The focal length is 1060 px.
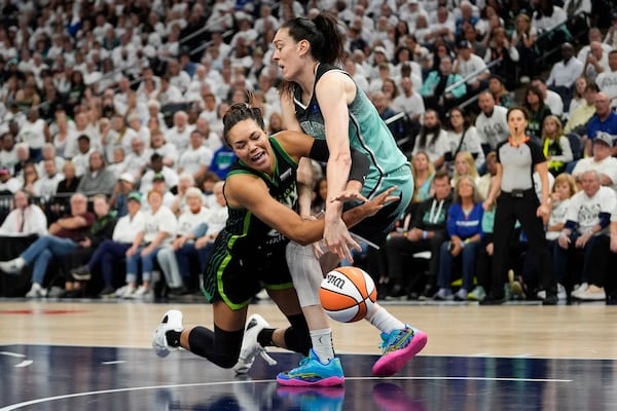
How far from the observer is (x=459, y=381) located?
4578 mm

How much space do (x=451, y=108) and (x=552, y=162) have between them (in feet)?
7.70

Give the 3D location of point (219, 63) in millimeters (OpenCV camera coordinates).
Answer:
(-1452, -2324, 17266)

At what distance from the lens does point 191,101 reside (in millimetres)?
16266

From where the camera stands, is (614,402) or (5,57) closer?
(614,402)

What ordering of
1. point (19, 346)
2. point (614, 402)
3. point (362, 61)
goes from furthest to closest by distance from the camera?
point (362, 61) > point (19, 346) > point (614, 402)

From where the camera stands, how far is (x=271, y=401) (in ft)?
13.6

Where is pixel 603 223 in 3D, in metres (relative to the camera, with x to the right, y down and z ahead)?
(2.87, 0.18, 10.29)

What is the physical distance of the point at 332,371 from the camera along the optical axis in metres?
4.56

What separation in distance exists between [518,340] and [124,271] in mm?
7783

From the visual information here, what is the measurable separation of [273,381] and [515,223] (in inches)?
241

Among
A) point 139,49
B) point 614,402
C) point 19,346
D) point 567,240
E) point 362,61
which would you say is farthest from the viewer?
point 139,49

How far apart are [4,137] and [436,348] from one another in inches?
474

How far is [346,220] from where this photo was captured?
4426mm

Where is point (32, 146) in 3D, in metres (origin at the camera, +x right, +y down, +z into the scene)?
(-4.42, -0.95, 16.95)

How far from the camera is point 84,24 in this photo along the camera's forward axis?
20.1 m

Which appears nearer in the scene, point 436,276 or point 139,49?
point 436,276

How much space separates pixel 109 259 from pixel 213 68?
5.13 meters

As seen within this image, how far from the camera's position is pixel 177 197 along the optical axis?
13.3 meters

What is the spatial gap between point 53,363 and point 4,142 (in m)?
11.6

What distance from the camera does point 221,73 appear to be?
16.8 m

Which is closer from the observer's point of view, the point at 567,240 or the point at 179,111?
the point at 567,240

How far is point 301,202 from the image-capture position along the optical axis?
4883 mm
